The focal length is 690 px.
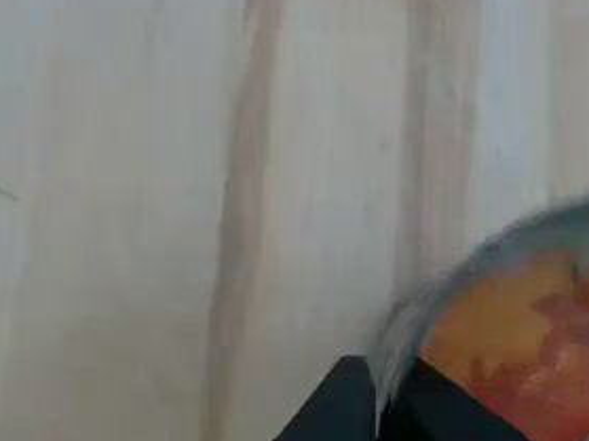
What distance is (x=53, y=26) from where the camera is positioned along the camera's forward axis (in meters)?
0.178

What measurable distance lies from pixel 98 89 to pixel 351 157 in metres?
0.069

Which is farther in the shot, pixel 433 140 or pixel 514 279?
pixel 433 140

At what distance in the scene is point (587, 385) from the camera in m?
0.114

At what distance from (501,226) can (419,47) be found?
0.057m

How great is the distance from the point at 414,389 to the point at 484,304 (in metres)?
0.033

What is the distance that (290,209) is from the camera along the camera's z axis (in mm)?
182

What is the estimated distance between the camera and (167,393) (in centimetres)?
16.6

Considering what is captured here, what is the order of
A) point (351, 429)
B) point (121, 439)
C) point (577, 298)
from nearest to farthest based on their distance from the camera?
point (351, 429) → point (577, 298) → point (121, 439)

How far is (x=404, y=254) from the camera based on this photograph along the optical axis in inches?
7.35

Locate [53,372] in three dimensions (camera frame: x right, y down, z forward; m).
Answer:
(-0.057, 0.036, 0.161)

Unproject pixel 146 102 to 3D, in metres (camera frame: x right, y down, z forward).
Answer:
(-0.038, -0.030, 0.180)

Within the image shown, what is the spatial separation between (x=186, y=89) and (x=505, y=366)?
0.111m

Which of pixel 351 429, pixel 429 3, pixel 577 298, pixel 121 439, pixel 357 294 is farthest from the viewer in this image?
pixel 429 3

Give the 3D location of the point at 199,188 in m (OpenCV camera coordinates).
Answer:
(-0.024, -0.008, 0.178)

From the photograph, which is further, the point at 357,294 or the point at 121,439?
the point at 357,294

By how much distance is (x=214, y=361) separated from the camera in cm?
17.0

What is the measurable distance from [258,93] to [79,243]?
0.061 metres

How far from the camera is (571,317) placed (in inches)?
4.58

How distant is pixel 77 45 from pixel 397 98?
0.287 feet

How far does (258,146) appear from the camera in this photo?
0.184m

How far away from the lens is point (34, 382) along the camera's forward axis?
0.160 m

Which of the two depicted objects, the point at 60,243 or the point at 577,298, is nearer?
the point at 577,298
